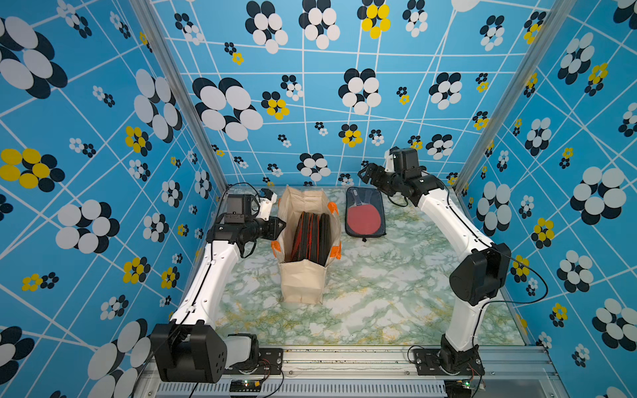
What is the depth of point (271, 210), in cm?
71.6
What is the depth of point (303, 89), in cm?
90.0
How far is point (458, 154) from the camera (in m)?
1.109
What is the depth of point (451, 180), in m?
1.233
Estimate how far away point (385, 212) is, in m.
1.112
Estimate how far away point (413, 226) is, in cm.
108.4
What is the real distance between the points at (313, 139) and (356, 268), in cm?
57.2
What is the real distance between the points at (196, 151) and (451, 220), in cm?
99.3
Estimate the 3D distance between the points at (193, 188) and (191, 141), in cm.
19.1
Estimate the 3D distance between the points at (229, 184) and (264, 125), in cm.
41.4
